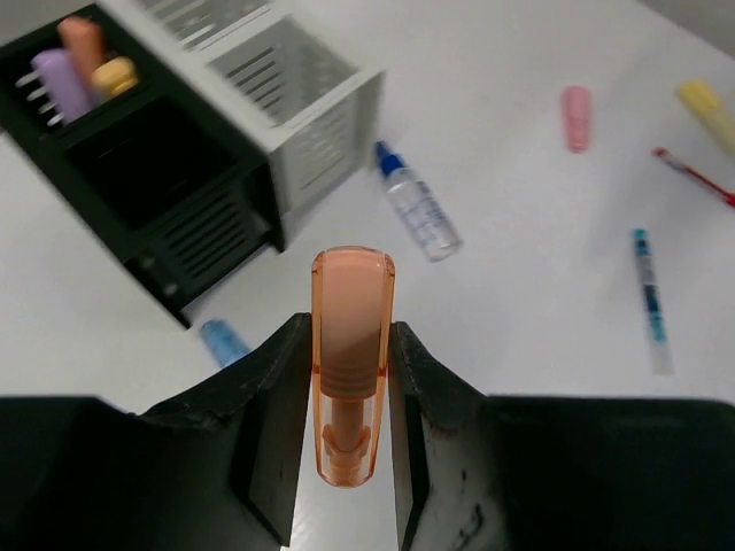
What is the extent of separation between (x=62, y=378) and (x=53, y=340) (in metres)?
0.033

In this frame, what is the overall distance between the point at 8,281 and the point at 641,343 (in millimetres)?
540

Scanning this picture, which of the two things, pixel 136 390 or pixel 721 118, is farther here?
pixel 721 118

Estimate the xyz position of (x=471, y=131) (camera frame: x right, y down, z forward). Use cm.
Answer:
(10.9, -15.6, 47.2)

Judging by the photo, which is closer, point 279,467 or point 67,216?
point 279,467

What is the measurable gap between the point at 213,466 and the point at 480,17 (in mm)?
618

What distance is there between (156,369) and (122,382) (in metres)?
0.026

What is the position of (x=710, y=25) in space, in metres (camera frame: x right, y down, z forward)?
(0.447, -0.331, 0.584)

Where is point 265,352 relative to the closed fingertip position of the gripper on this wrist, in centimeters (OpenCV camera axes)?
(-1.9, 0.1, -4.0)

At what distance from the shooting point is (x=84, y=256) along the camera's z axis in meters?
0.381

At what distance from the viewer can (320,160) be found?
359mm

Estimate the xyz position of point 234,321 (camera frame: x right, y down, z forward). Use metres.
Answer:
(-0.109, 0.035, 0.371)

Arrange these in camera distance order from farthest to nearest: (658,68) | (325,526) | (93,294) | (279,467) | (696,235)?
(658,68) > (696,235) > (93,294) > (325,526) > (279,467)

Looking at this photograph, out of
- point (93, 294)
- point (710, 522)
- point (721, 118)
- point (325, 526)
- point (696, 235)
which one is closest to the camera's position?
point (710, 522)

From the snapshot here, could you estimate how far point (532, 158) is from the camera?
0.464 m

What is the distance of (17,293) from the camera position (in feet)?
1.193

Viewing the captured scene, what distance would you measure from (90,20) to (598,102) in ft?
1.625

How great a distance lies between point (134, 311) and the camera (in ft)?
1.201

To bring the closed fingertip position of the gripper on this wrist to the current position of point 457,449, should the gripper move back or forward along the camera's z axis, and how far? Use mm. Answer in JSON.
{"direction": "back", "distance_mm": 107}

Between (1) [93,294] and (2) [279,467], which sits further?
(1) [93,294]

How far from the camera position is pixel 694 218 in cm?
45.3

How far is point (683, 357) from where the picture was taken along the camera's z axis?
0.392 m

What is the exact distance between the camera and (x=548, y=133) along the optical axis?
0.479 metres

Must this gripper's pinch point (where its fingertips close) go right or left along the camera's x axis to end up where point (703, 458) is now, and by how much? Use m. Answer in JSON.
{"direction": "right", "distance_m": 0.029}

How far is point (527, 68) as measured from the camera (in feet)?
1.693

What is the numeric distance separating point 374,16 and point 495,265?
0.339 metres

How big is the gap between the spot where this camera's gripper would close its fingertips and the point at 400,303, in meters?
0.242
